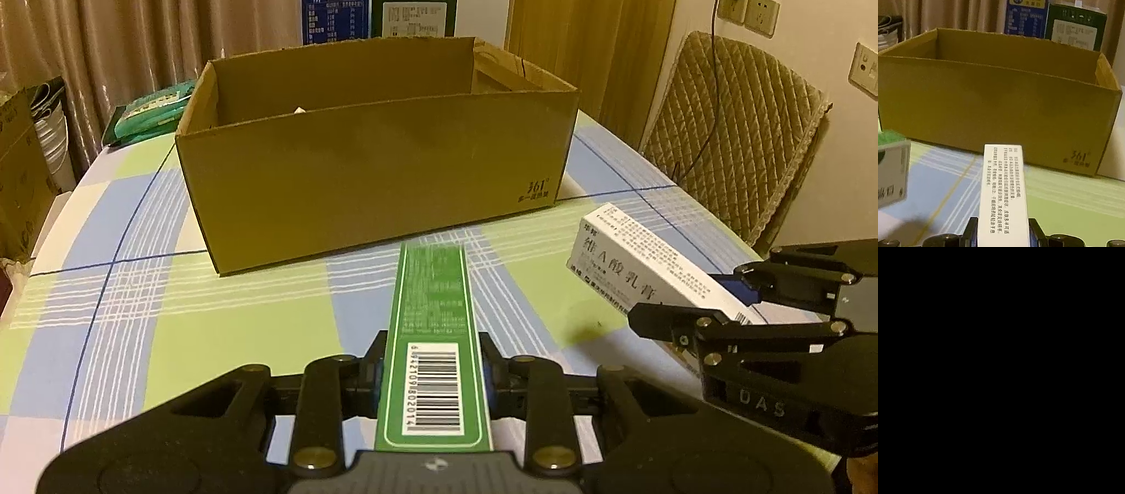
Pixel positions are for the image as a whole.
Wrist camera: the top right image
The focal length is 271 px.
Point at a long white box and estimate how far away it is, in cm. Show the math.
Position in the image: (1003, 199)
Edge pixels: (978, 221), (1028, 221)
Apparent size = 1028 − 978 = 50 px
Physical size ≈ 2.3 cm
Depth = focal length × physical size ÷ apparent size = 271 × 2.3 ÷ 50 = 12.5 cm
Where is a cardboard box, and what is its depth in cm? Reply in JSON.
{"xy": [996, 106], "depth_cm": 32.6}
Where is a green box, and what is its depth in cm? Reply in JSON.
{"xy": [893, 168], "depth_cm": 19.4}
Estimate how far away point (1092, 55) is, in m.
0.446
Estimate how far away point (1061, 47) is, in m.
0.453
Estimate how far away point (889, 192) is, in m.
0.199
